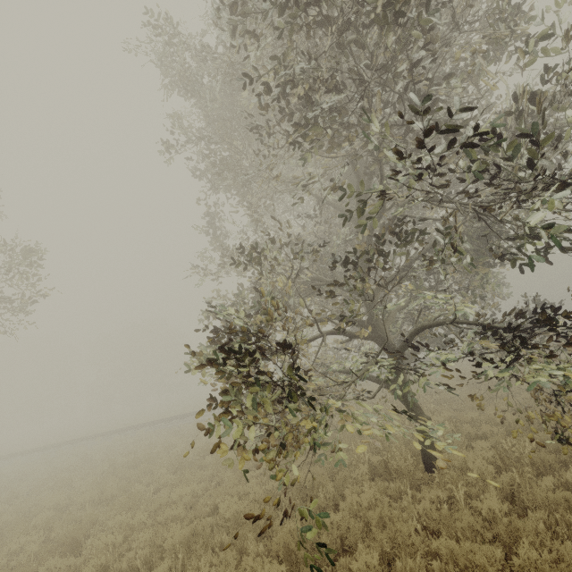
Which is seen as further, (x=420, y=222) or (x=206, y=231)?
(x=206, y=231)

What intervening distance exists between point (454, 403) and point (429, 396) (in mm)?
1251

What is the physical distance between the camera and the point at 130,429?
24.2 meters

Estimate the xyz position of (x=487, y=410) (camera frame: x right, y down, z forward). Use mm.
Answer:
(7730, 4782, 10969)

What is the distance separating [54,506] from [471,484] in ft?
45.0

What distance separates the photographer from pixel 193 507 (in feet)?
27.2

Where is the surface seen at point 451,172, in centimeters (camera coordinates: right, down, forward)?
(216, -148, 372)

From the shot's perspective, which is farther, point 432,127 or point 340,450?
point 340,450

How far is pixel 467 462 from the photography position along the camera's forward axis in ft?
22.4

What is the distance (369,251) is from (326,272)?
5249 millimetres

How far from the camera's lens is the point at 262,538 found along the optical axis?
20.5 ft

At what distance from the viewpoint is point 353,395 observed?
6.98 meters

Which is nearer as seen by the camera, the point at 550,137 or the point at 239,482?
the point at 550,137

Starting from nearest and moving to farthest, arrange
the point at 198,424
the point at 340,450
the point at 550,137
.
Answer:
1. the point at 550,137
2. the point at 198,424
3. the point at 340,450

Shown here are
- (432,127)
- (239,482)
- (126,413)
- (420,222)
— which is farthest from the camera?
(126,413)

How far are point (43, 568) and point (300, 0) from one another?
11.9 m

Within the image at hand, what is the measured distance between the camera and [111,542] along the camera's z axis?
673 centimetres

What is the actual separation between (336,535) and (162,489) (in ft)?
22.5

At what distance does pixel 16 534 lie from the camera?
8117 millimetres

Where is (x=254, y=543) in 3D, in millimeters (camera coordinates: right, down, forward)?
(-622, 5054, 5605)

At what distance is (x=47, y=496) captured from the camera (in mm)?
11531
